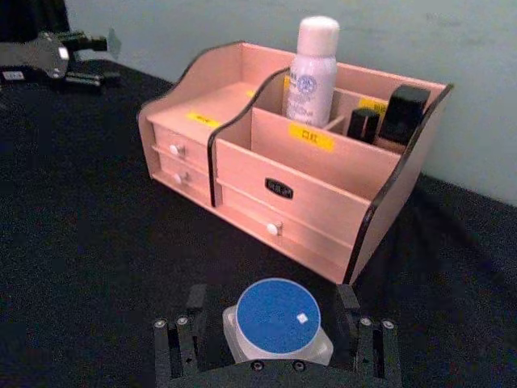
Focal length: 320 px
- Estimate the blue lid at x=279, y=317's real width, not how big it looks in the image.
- Approx. 5.2 cm
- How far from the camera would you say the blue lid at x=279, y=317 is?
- Approx. 19.9 cm
